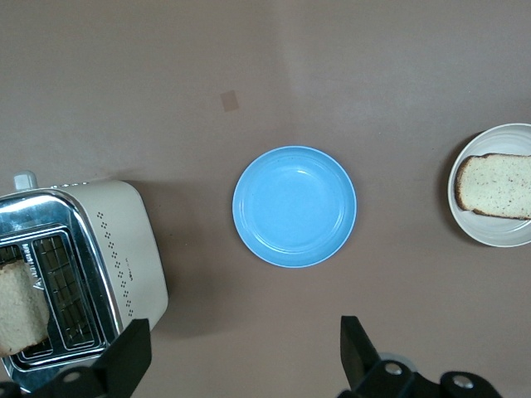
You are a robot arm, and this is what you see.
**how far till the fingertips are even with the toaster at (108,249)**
Approx. 9.0 inches

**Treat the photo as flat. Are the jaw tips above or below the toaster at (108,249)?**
Below

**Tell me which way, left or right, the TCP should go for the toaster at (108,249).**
Left

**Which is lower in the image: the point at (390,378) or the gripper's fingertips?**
The point at (390,378)

